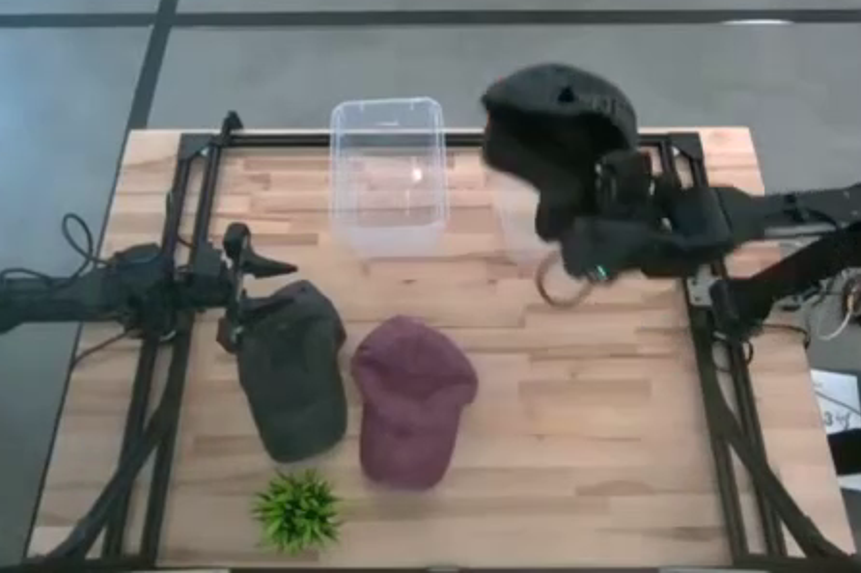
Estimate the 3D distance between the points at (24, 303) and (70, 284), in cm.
7.0
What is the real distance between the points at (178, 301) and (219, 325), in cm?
8.1
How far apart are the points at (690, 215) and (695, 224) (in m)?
0.012
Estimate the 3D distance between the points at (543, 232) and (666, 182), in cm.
16.6
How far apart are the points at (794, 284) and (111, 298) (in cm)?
91.5
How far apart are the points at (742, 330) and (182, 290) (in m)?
0.807
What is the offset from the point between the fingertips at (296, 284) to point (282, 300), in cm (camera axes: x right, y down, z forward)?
-1.5, 2.0, -2.1
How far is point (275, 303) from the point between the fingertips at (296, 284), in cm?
4.3
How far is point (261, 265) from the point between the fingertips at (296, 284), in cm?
5.8
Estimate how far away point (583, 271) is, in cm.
63.4
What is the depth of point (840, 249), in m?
0.726
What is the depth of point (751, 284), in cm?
87.1
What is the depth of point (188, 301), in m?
0.857
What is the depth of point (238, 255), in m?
0.905
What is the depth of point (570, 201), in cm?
72.6
